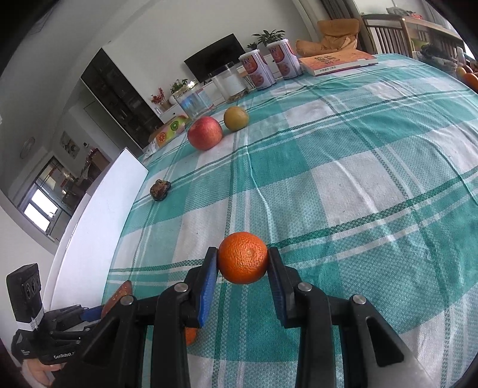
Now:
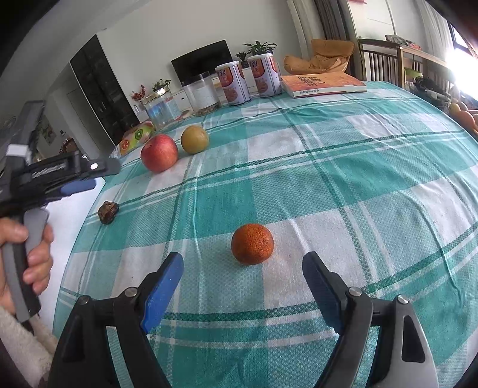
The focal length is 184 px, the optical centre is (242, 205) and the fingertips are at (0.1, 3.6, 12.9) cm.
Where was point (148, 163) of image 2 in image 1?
[196, 142]
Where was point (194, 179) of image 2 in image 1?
[244, 147]
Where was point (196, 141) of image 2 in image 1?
[239, 118]
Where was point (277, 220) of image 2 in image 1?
[324, 163]
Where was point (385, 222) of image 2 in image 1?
[409, 157]
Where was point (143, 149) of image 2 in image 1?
[190, 131]
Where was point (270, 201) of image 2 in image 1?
[315, 152]
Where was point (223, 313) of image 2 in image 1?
[294, 237]
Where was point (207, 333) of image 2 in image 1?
[281, 257]
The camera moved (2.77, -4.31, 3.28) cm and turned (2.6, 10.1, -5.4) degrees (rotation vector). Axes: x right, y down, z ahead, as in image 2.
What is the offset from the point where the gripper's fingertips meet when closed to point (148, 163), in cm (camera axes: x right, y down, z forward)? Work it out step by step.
Same point in image 1: (196, 142)
Lens distortion: significant, but it mostly cancels in the depth
Without the rotation = (196, 142) rotated by (-2.6, -10.1, 5.4) degrees = (167, 142)
Disparity in y = 142 - 163 = -21 px
Pixels from centre = 142 - 205 = -63 px
Depth = (focal length * move down - pixels from centre * move ahead) / disparity = (184 * (-4.31) - (-63) * 3.28) / (-21) = (-793.04 - (-206.64)) / (-21) = -586.4 / (-21) = 27.9 cm
Right of the camera: about -15.8 cm
Down from the camera: about -7.1 cm
Offset = (right, down, depth) - fingertips = (-15.8, -7.1, 27.9) - (0.1, 3.6, 12.9) = (-15.9, -10.7, 15.0) cm
Would closing now pinch that exact spot? no
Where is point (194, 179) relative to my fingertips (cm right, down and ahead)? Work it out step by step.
Same point in image 1: (244, 147)
Lens distortion: small
Without the rotation = (244, 147) rotated by (-2.6, -10.1, 5.4) degrees = (217, 154)
Disparity in y = 154 - 179 = -25 px
Pixels from centre = 154 - 205 = -51 px
Depth = (focal length * move down - pixels from centre * move ahead) / disparity = (184 * (-4.31) - (-51) * 3.28) / (-25) = (-793.04 - (-167.28)) / (-25) = -625.76 / (-25) = 25.0 cm
Right of the camera: about -6.7 cm
Down from the camera: about -3.6 cm
Offset = (right, down, depth) - fingertips = (-6.7, -3.6, 25.0) - (0.1, 3.6, 12.9) = (-6.8, -7.2, 12.1) cm
Would closing now pinch that exact spot? no
